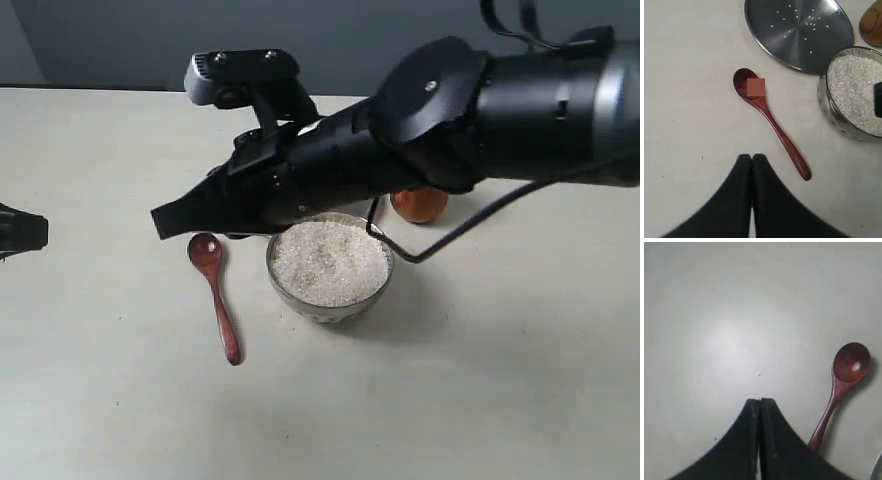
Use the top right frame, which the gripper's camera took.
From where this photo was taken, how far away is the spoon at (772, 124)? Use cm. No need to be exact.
About 34cm.
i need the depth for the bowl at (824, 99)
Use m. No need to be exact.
About 0.33m.
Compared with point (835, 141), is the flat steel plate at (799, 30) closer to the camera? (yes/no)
No.
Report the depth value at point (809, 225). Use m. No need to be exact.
About 0.06m.
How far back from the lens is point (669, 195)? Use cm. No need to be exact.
About 28cm.
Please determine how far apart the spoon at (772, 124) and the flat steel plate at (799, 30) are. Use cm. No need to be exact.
About 19cm.
